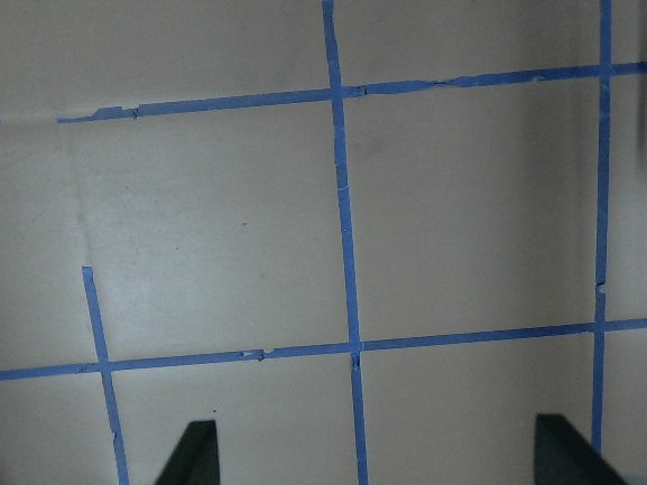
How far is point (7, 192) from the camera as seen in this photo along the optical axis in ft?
1.581

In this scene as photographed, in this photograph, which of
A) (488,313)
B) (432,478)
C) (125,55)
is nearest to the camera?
(125,55)

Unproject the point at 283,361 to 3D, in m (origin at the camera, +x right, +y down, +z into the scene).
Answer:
(-0.039, 0.116, 0.512)

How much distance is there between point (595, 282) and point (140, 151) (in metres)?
0.441

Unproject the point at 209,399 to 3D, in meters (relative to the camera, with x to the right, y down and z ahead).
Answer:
(-0.113, 0.156, 0.521)

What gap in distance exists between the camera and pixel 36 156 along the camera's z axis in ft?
1.558

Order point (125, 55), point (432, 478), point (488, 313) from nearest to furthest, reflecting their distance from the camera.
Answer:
point (125, 55), point (488, 313), point (432, 478)

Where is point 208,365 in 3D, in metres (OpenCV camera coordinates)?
(-0.113, 0.121, 0.514)

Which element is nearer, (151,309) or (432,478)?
(151,309)

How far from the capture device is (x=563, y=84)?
45.6cm

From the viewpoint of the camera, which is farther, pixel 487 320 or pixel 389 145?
pixel 487 320

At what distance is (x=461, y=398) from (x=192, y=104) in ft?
1.245

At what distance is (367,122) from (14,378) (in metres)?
0.424

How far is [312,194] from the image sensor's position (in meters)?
0.478

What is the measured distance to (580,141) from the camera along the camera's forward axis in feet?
1.527

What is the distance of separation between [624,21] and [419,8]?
17.8cm

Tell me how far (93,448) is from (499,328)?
424mm

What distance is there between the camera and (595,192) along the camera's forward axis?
0.474m

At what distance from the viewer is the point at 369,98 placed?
46.0cm

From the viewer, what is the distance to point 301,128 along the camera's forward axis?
0.466 meters

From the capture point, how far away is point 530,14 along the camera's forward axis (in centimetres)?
44.4

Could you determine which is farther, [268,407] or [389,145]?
[268,407]

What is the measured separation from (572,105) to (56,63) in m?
0.456
